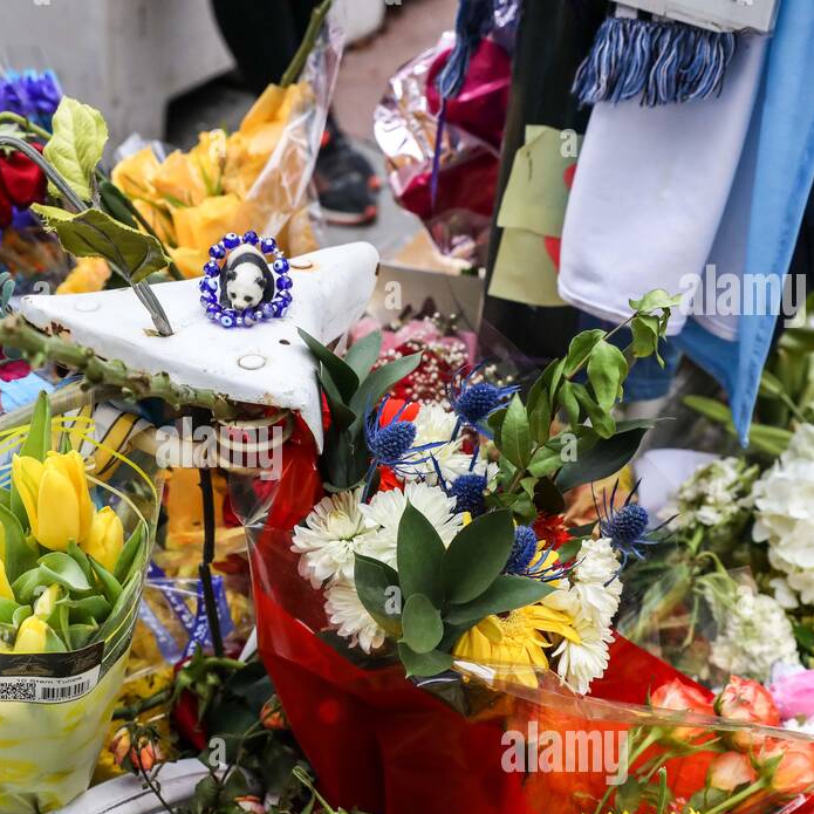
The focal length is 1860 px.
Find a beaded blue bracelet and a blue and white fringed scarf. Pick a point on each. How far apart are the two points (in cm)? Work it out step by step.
Beaded blue bracelet: at (245, 281), depth ≈ 133.5 cm
Blue and white fringed scarf: at (654, 61), depth ≈ 160.6 cm
Offset across the image ≈ 42.0 cm
Depth offset = 160.6 - 133.5 = 27.1 cm
Total distance = √(offset across the image² + depth offset²) = √(42.0² + 27.1²) = 50.0 cm
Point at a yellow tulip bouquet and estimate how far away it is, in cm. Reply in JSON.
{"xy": [26, 606], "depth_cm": 130.4}
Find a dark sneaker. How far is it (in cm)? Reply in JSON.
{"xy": [346, 185], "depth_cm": 383.3}
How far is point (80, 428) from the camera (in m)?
1.407
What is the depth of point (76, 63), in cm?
377.6
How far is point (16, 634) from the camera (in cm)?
128.3
